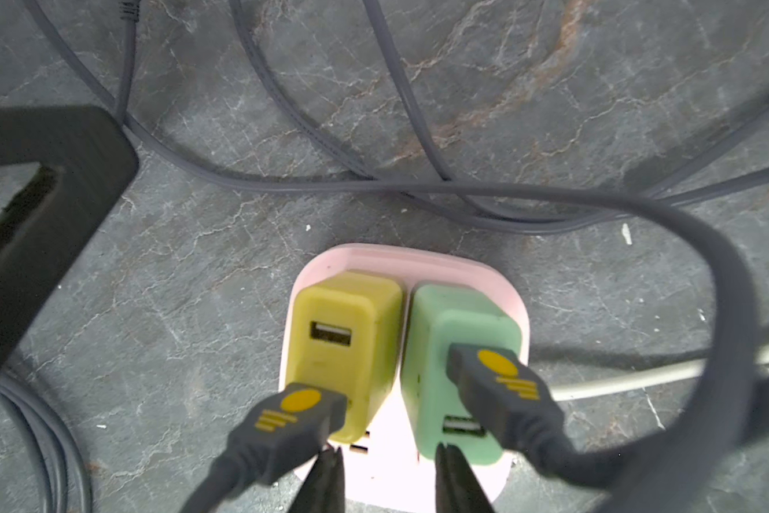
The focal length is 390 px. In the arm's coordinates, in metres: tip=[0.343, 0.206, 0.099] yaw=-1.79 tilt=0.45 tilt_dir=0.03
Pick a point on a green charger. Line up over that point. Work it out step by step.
Green charger: at (434, 379)
Where the gripper would land: (401, 421)
Offset right in the image ≈ 0.011 m
Offset up in the image ≈ 0.016 m
Image right, in the arm's axes = (cos(yaw), sin(yaw)) = (cos(-1.79), sin(-1.79)) = (-0.217, -0.976)
Image up, in the arm's axes = (-sin(yaw), cos(yaw)) = (0.976, -0.217)
Move = offset right × image right + offset up × image up = 0.011 × (-0.217, -0.976) + 0.016 × (0.976, -0.217) = (0.013, -0.014) m
Target = tip + move = (0.343, 0.206) + (0.013, -0.014) = (0.356, 0.192) m
Length of the move = √(0.013² + (-0.014)²) = 0.019 m
Lined up before moving (within 0.02 m)? 0.019 < 0.02, so yes
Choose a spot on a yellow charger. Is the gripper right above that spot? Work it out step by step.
Yellow charger: at (345, 332)
Where the gripper would land: (401, 421)
Offset right in the image ≈ -0.015 m
Offset up in the image ≈ 0.026 m
Image right, in the arm's axes = (cos(yaw), sin(yaw)) = (cos(-1.79), sin(-1.79)) = (-0.217, -0.976)
Image up, in the arm's axes = (-sin(yaw), cos(yaw)) = (0.976, -0.217)
Move = offset right × image right + offset up × image up = -0.015 × (-0.217, -0.976) + 0.026 × (0.976, -0.217) = (0.029, 0.009) m
Target = tip + move = (0.343, 0.206) + (0.029, 0.009) = (0.372, 0.215) m
Length of the move = √(0.029² + 0.009²) = 0.030 m
Lined up (within 0.02 m)? 0.030 ≥ 0.02, so no
